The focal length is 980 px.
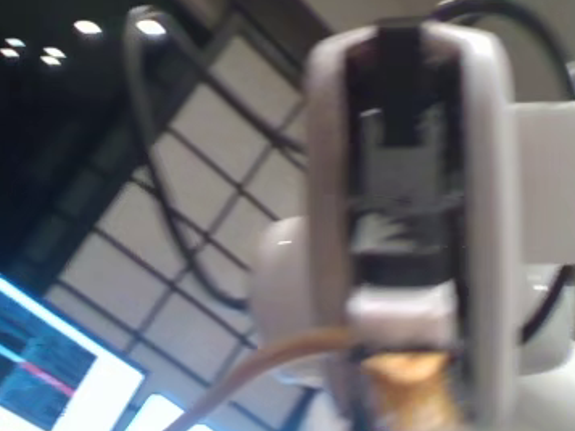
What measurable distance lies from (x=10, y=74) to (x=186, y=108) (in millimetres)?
600

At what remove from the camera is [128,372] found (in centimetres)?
242.1

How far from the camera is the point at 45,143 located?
3299 millimetres

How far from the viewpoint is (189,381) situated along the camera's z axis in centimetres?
330.3

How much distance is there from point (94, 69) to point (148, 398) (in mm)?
1269

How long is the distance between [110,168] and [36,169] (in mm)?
253

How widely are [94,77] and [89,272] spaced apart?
688 mm

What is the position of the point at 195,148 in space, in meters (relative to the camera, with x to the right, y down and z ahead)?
(-0.323, -0.235, 3.447)

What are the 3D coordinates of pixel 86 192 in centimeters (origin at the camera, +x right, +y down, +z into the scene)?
(-68.8, -8.0, 334.0)

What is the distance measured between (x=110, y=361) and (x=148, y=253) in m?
0.898

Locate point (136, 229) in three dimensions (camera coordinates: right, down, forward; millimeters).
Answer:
(-504, 46, 3255)

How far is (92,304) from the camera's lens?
3.182m

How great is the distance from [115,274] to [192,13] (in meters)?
0.966

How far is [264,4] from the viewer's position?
11.334 ft

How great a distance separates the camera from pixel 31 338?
2310 mm

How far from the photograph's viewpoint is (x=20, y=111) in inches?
128.86

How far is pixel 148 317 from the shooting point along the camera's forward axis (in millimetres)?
3245

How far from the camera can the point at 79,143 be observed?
3.334 metres
